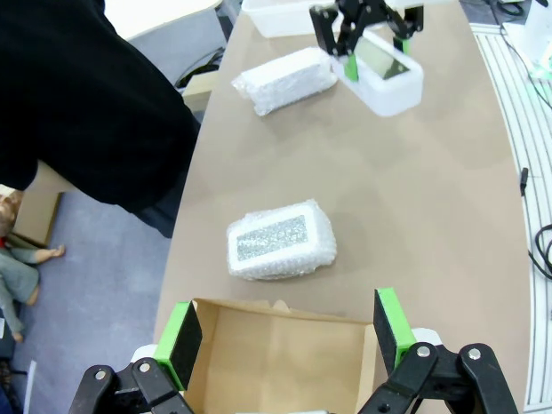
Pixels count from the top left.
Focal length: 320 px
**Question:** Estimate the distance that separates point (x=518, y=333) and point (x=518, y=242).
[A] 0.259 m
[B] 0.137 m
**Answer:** B

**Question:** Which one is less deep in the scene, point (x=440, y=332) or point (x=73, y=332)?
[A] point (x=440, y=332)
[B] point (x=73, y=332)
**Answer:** A

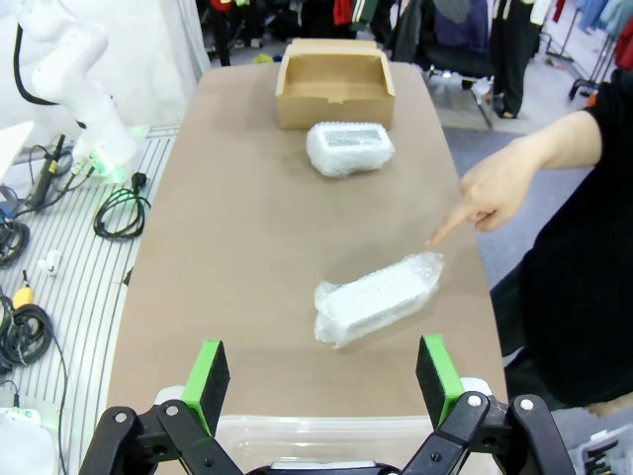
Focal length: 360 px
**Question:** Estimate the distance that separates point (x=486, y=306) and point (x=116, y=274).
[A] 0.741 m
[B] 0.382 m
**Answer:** A

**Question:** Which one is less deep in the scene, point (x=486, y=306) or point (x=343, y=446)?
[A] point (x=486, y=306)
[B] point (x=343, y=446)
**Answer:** B

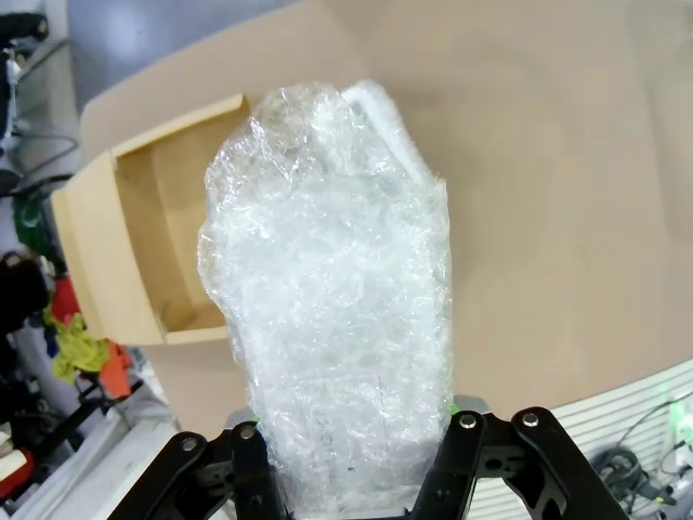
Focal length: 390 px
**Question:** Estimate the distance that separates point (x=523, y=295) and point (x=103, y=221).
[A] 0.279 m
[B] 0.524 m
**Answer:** B

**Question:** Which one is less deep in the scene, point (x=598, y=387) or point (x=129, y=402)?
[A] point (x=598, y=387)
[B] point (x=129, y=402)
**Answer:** A

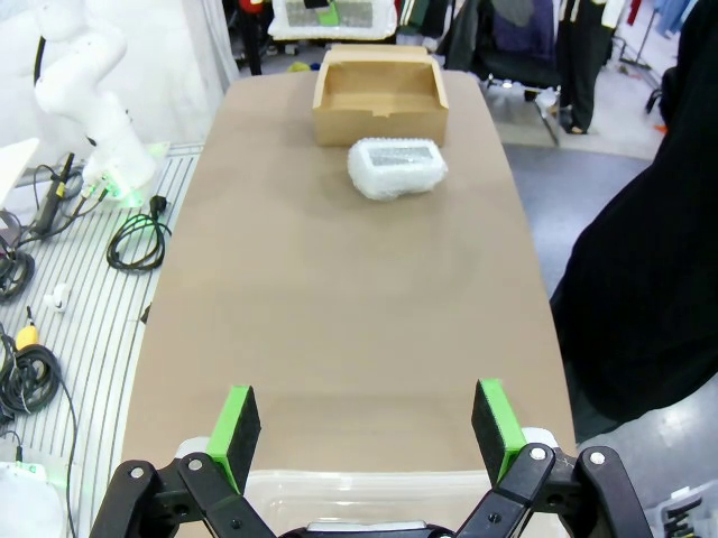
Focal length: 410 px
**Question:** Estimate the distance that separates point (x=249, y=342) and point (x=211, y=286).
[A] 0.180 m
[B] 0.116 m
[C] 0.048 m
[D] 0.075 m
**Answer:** B

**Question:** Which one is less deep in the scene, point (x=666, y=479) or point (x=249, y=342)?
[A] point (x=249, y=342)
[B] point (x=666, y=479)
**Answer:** A

